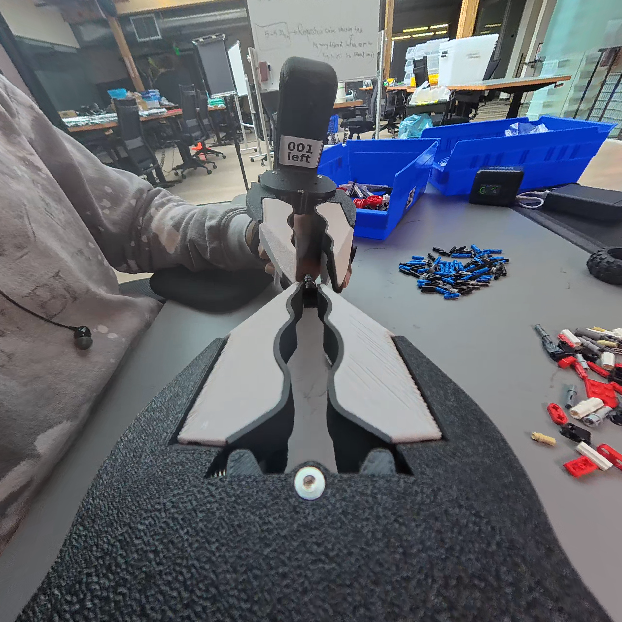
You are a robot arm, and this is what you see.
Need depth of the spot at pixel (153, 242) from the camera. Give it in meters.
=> about 0.373 m
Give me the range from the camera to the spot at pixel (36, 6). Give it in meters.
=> about 4.059 m
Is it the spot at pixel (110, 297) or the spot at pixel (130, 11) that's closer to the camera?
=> the spot at pixel (110, 297)
